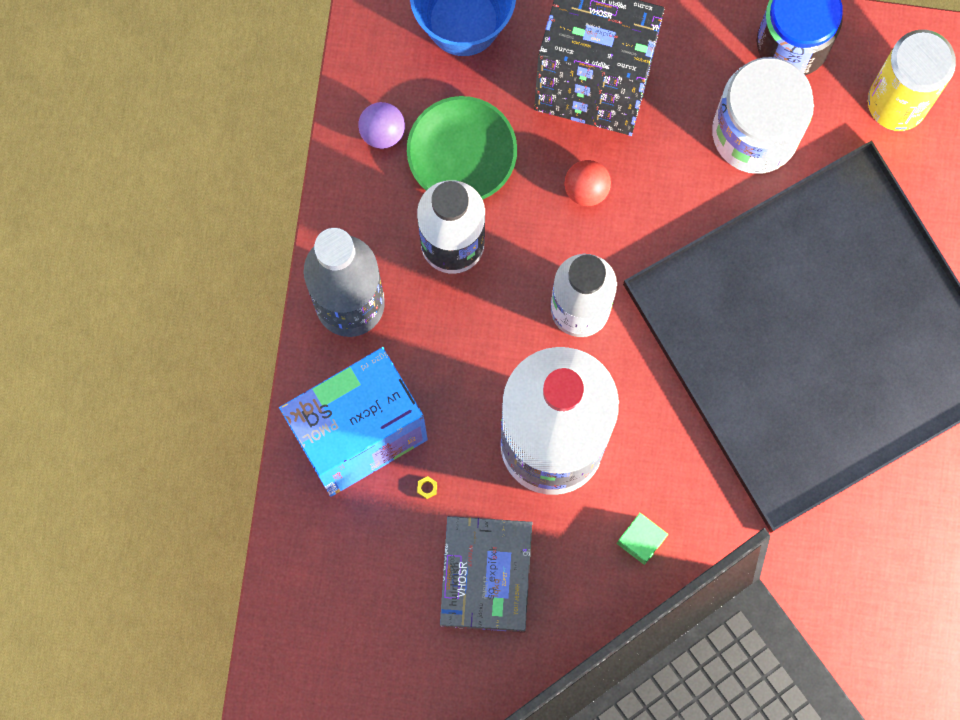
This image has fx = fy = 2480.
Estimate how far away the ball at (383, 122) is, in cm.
214.9
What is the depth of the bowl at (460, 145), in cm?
216.1
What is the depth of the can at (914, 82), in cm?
208.0
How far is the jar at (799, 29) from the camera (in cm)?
207.8
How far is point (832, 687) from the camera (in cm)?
206.7
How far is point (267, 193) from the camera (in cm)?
297.4
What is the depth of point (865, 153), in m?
2.151
